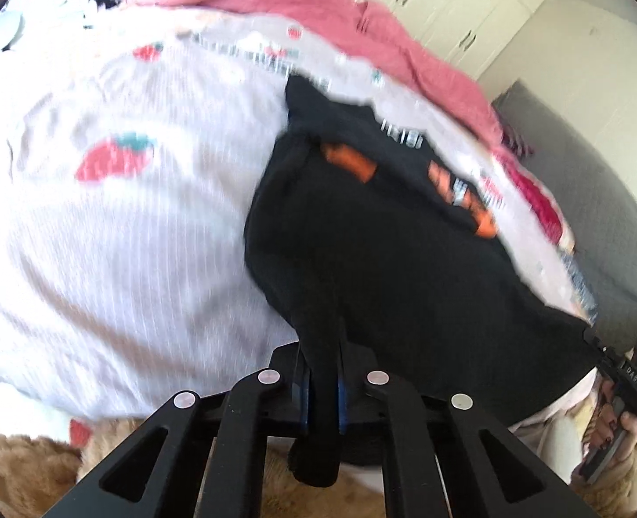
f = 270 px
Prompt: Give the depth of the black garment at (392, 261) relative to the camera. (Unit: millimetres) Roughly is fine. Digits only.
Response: 202

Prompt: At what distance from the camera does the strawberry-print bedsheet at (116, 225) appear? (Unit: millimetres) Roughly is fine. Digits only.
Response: 118

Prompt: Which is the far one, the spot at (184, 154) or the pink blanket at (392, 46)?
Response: pink blanket at (392, 46)

